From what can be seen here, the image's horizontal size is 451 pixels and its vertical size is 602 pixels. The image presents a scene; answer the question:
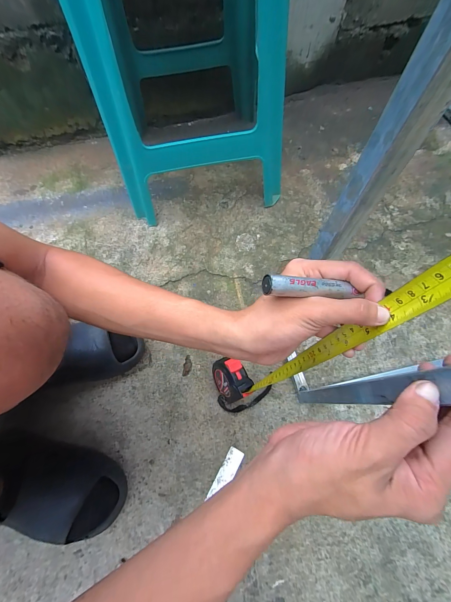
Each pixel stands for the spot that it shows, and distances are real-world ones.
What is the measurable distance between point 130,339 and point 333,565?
0.494 meters

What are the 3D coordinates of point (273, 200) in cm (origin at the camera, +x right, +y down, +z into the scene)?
(12.2, -25.8, 64.4)

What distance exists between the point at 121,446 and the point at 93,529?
113 mm

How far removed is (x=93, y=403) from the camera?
0.488 meters

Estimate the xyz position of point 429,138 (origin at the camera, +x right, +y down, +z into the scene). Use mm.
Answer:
(566, -450, 698)

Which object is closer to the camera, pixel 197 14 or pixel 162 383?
pixel 162 383

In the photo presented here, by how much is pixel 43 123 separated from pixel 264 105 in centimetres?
64.6

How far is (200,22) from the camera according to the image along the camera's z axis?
59.0 centimetres

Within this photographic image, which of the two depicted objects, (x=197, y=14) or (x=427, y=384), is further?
(x=197, y=14)

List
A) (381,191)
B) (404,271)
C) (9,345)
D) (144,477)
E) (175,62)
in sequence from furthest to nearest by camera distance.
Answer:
(175,62), (404,271), (144,477), (381,191), (9,345)

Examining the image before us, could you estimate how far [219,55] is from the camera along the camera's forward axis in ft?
2.038

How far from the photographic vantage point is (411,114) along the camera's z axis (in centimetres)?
12.2

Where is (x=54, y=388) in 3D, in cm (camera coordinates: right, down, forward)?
(-33.9, 17.3, 49.8)

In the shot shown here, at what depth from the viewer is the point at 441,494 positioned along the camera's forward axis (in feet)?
0.438

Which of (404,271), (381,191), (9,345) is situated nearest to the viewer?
(9,345)

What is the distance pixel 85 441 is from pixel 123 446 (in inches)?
2.89

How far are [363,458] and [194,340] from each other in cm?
15.4

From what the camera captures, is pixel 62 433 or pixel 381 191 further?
pixel 62 433

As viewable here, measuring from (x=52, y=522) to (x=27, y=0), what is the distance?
976 millimetres

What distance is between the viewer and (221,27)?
1.953 ft

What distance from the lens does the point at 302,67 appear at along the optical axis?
72.5 cm

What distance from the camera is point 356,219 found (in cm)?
19.5

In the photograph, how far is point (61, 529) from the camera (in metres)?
0.386
